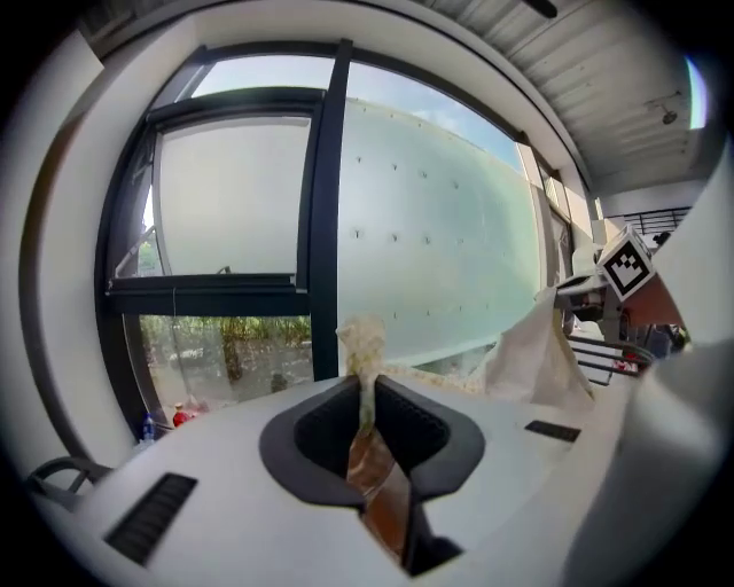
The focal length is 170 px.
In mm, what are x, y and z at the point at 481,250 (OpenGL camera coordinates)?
(590, 225, -784)

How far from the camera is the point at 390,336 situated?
65.9cm

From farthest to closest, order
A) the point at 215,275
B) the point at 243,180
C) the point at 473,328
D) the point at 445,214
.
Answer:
the point at 473,328
the point at 445,214
the point at 243,180
the point at 215,275

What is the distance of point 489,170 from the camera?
0.81 m

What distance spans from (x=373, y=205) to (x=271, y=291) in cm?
46.7

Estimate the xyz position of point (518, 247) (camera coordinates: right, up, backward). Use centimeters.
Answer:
(101.3, 31.3, -91.0)

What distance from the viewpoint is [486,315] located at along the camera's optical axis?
0.82m

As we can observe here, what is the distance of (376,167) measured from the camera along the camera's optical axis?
604mm

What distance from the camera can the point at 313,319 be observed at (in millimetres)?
468

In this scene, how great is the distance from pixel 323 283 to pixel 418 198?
53.9 centimetres

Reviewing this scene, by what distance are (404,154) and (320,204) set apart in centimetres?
50.5

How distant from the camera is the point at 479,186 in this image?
2.552 ft

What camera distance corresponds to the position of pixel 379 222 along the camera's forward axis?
618 millimetres

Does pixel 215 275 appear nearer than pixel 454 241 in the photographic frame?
Yes

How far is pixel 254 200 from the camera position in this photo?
55.8cm

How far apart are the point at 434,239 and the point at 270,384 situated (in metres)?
0.88

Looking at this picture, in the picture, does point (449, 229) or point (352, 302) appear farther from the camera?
point (449, 229)

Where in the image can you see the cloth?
(365, 345)
